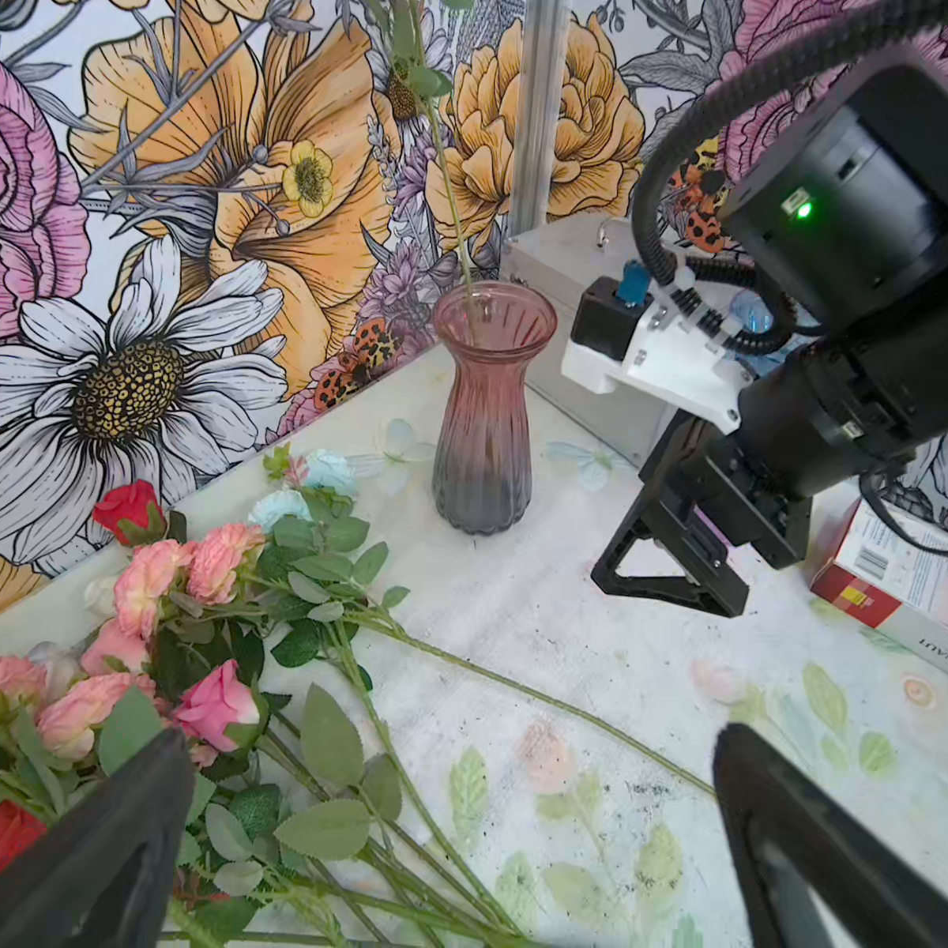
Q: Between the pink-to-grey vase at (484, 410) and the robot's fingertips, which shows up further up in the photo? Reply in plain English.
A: In the photo, the pink-to-grey vase at (484, 410) appears further up.
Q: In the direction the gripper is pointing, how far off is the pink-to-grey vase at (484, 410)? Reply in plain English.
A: For the fingertips to be even with the pink-to-grey vase at (484, 410), the arm must advance 14.0 in.
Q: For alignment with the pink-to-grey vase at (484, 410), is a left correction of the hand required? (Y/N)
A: N
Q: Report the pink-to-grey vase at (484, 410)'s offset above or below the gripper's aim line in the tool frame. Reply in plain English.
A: The gripper's vertical error to the pink-to-grey vase at (484, 410), expressed in its own frame, is 3.1 in down.
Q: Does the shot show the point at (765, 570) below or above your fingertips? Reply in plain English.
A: The point at (765, 570) appears above the fingertips in the shot.
